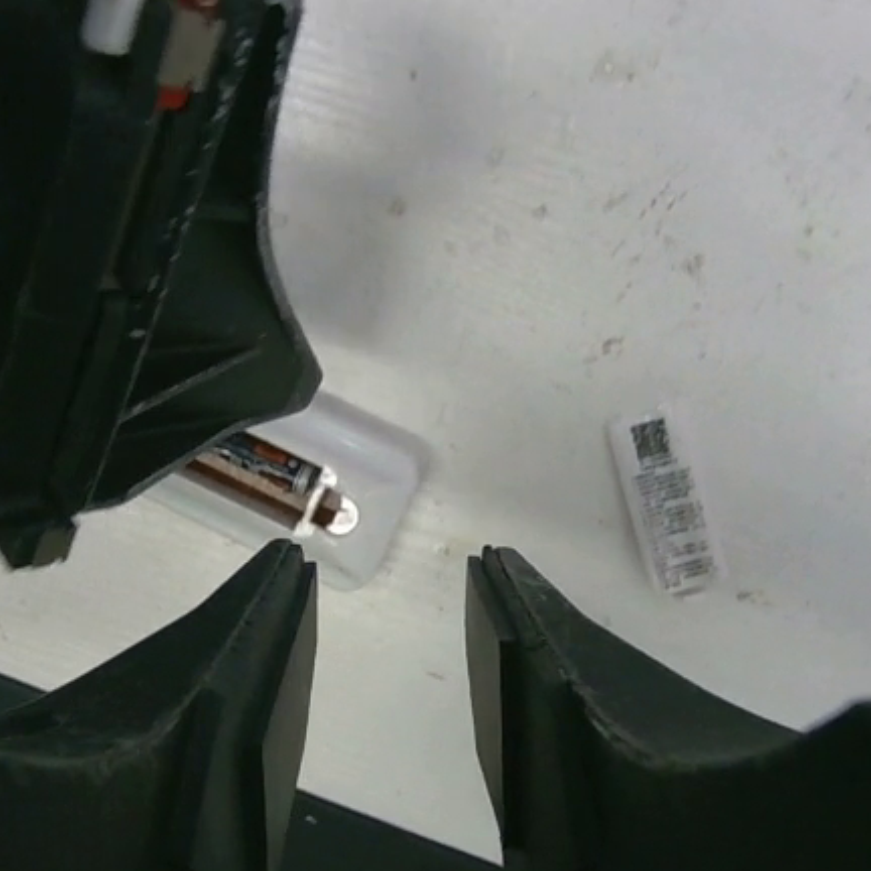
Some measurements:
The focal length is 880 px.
- How far forward, along the gripper's axis, is the QR-code label at x=652, y=438 from the tips of the jaws?
- 3.7 in
- Check whether the QR-code label at x=652, y=438 lies right of the TCP. Write 1 for yes and 0 for no.
- 1
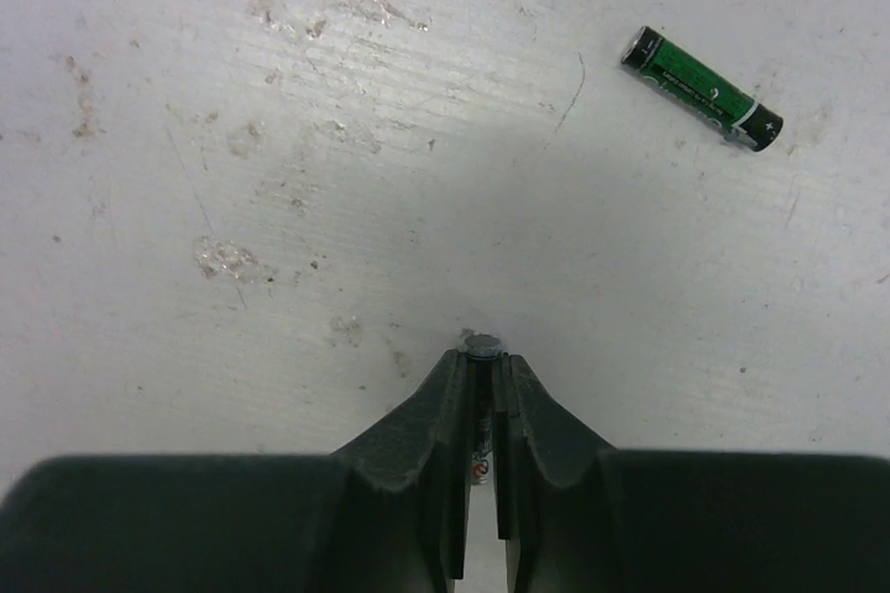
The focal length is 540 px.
- How far forward, along the gripper's axis, is the small dark battery at x=655, y=56 from the tips of the jaws?
- 1.7 in
- Check whether the small dark battery at x=655, y=56 lies right of the TCP. Write 1 for yes and 0 for no.
- 1
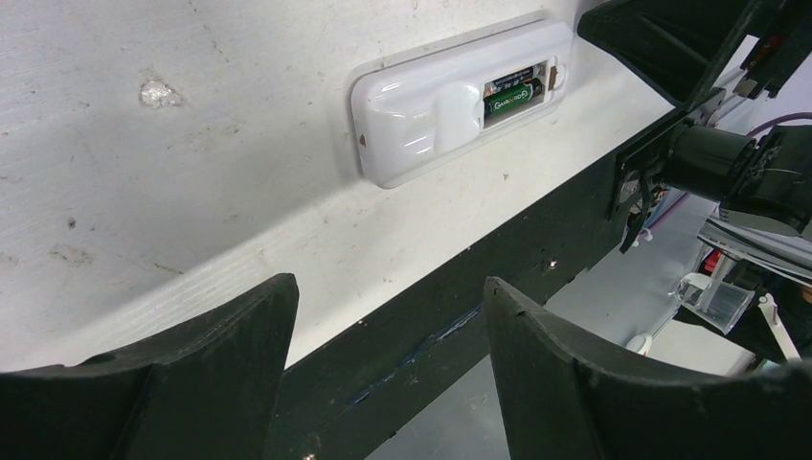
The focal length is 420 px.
- How far forward, along the gripper's axis, is the green battery at x=500, y=103 from the tips of the jaws?
- 3.8 in
- Check whether the green battery at x=500, y=103 lies right of the TCP. Write 1 for yes and 0 for no.
- 1
